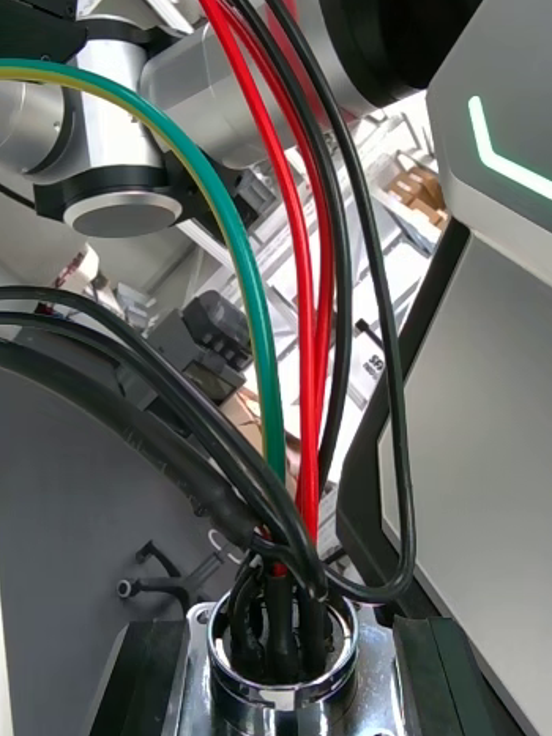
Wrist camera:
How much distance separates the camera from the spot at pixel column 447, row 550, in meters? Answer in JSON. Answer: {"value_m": 0.173}
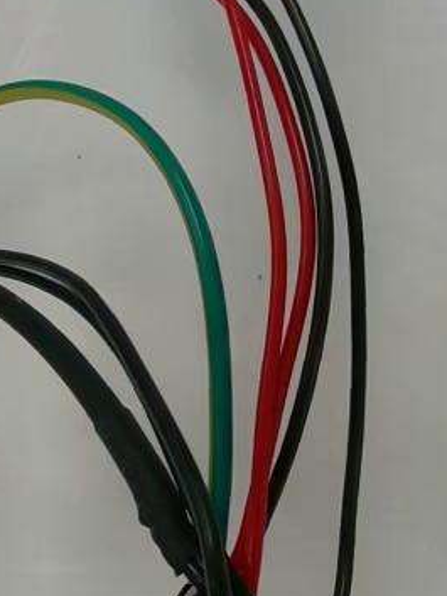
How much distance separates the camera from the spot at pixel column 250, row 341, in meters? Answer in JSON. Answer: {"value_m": 0.216}
